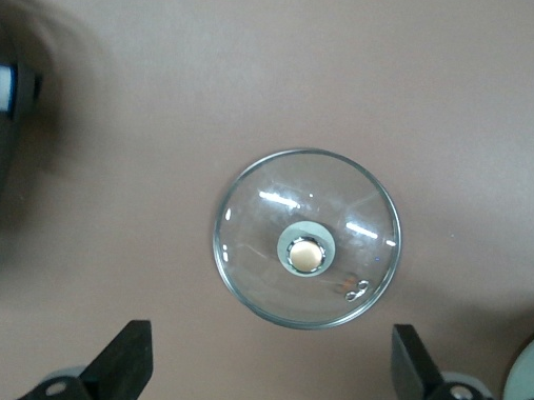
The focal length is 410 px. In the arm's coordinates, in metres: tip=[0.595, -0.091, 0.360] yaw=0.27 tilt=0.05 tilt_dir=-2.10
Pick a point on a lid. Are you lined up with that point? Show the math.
Lid: pixel (308, 239)
Going straight down, the gripper lands at: (301, 204)
Error right in the picture: about 0.009 m
Error up in the picture: about -0.032 m
Picture right, in the arm's axes = (cos(yaw), sin(yaw)) = (cos(0.27), sin(0.27)) = (0.964, 0.267)
Picture up, in the arm's axes = (-sin(yaw), cos(yaw)) = (-0.267, 0.964)
Move = error right * picture right + error up * picture up = 0.009 * (0.964, 0.267) + (-0.032) * (-0.267, 0.964) = (0.017, -0.028) m
New position = tip + move = (0.595, -0.091) + (0.017, -0.028) = (0.612, -0.119) m
Length of the move = sqrt(0.017^2 + (-0.028)^2) = 0.033 m
Lined up (within 0.02 m)? 0.033 >= 0.02, so no
